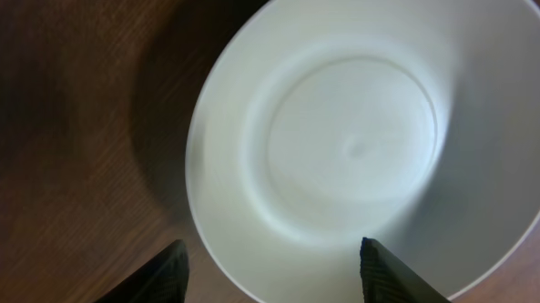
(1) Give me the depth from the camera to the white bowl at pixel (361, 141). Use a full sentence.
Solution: Looking through the camera, the white bowl at pixel (361, 141) is about 0.199 meters away.
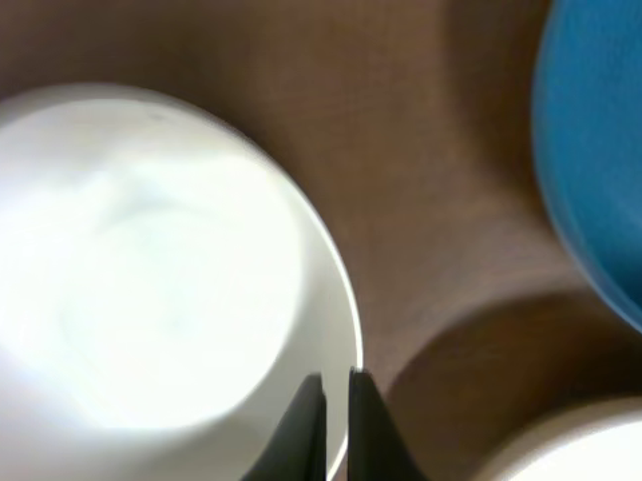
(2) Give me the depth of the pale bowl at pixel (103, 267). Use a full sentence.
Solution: Looking through the camera, the pale bowl at pixel (103, 267) is about 0.222 meters away.
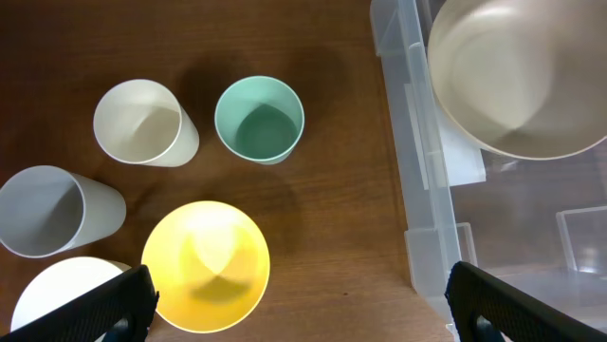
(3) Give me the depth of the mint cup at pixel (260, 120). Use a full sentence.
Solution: Looking through the camera, the mint cup at pixel (260, 120) is about 0.351 meters away.
